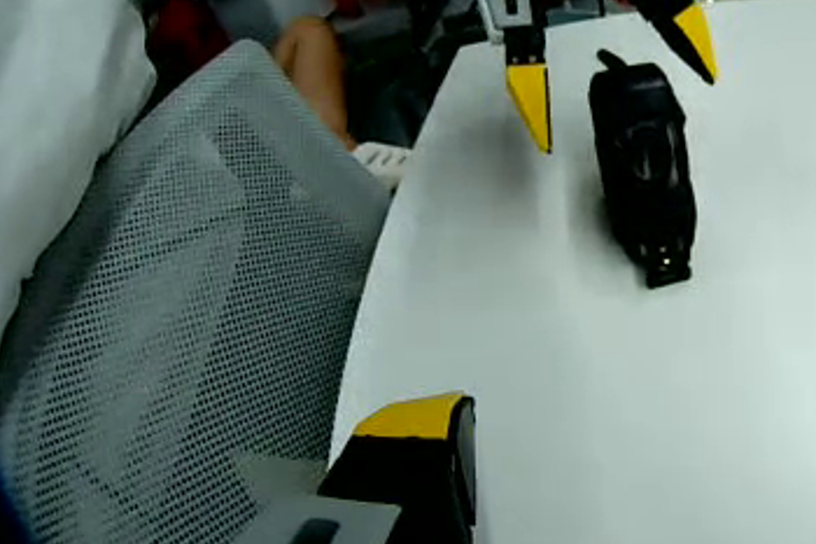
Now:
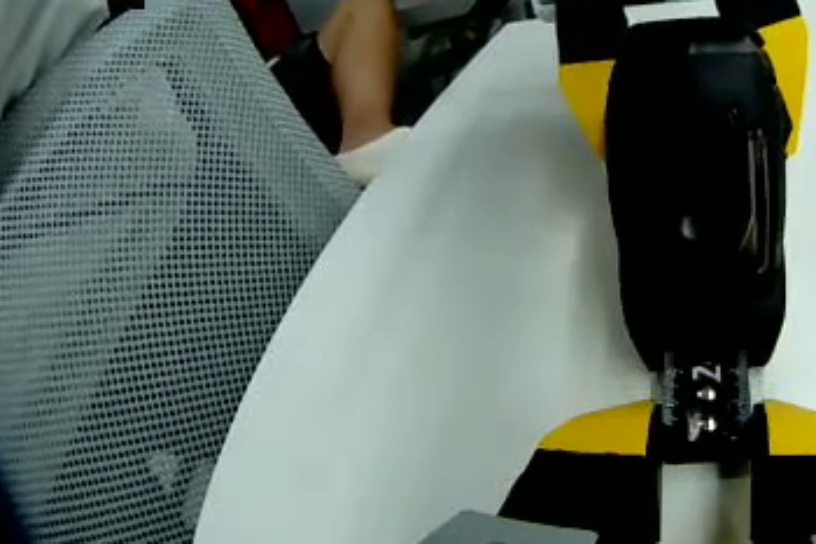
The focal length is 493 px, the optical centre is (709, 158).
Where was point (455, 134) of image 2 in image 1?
[443, 141]
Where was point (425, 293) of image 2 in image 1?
[470, 251]
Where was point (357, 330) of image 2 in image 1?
[428, 284]
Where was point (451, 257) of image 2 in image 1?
[481, 227]
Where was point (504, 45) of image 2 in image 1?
[464, 65]
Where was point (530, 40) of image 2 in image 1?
[484, 59]
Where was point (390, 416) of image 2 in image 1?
[470, 327]
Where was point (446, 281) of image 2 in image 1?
[483, 241]
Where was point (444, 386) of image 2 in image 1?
[502, 301]
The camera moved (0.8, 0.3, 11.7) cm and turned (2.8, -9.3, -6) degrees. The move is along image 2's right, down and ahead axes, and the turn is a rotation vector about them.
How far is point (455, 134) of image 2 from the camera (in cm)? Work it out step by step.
Same point in image 1: (443, 141)
Lens distortion: too large to triangulate
Estimated depth ≈ 26.6 cm
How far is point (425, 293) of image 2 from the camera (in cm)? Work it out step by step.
Same point in image 1: (470, 251)
Lens distortion: too large to triangulate
Estimated depth ≈ 16.5 cm
